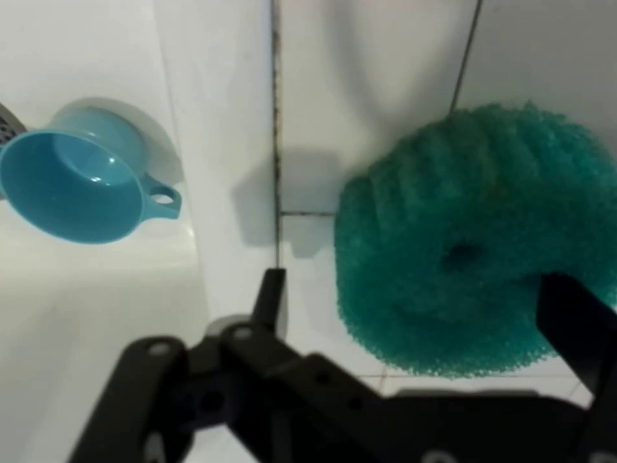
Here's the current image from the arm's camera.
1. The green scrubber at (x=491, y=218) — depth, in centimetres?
12.6 centimetres
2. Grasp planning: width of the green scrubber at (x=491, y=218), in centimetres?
9.6 centimetres
